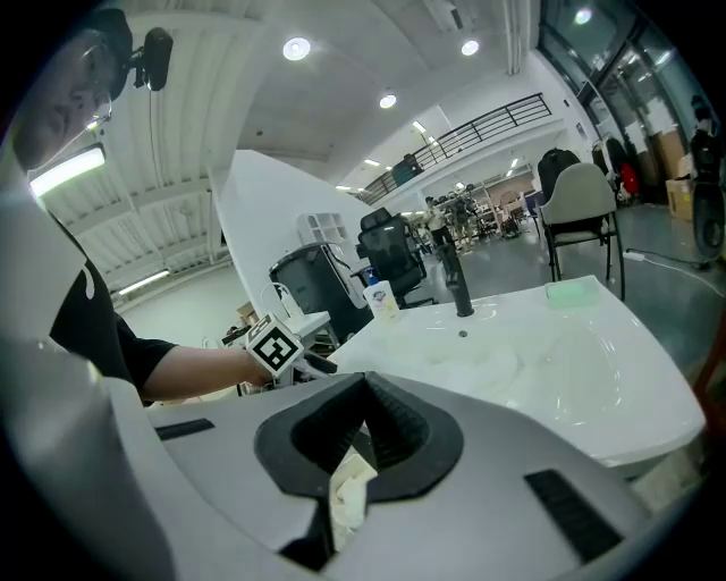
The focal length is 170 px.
What distance is the point at column 501, row 291 from the camera at?
A: 1.6 m B: 0.5 m C: 0.3 m D: 0.9 m
A
Compute the norm of the vector from the point at column 464, row 330 to the point at column 418, row 146.
A: 14.6 m B: 7.3 m C: 3.7 m
B
If you measured from the camera, would the point at column 246, row 215 or the point at column 247, row 201 be closer?
A: the point at column 246, row 215 B: the point at column 247, row 201
A
How much distance separates the camera from the point at column 252, row 202?
A: 2.3 m B: 4.4 m
A
Tell me the distance from the camera to the point at column 464, row 330.
A: 0.2 m B: 0.4 m
B
How far back from the lens is the point at column 481, row 165?
A: 2.5 m B: 4.1 m C: 6.8 m D: 11.3 m
B
